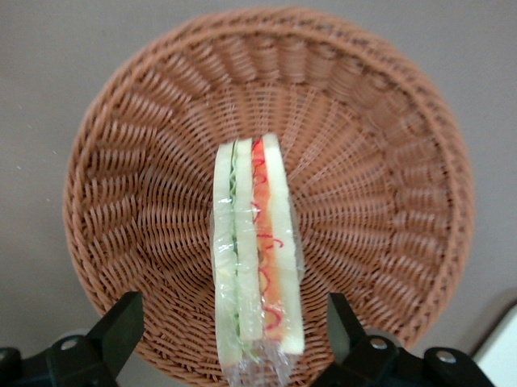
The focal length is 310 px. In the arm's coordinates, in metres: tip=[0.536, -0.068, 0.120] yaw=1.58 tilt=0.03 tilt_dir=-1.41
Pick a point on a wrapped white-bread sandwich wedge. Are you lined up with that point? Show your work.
Wrapped white-bread sandwich wedge: at (257, 267)
Spot straight below the gripper: (238, 290)
Gap right in the picture ≈ 0.010 m
Gap up in the picture ≈ 0.011 m
Picture right, in the arm's axes = (cos(yaw), sin(yaw)) = (cos(1.58), sin(1.58)) = (-0.009, 1.000)
Picture up, in the arm's axes = (-sin(yaw), cos(yaw)) = (-1.000, -0.009)
Move = gap right × picture right + gap up × picture up = 0.010 × (-0.009, 1.000) + 0.011 × (-1.000, -0.009) = (-0.011, 0.010) m
New position = tip + move = (0.536, -0.068) + (-0.011, 0.010) = (0.525, -0.058) m
Length of the move = √((-0.011)² + 0.010²) = 0.015 m
Lined up (within 0.02 m)? 0.015 < 0.02, so yes
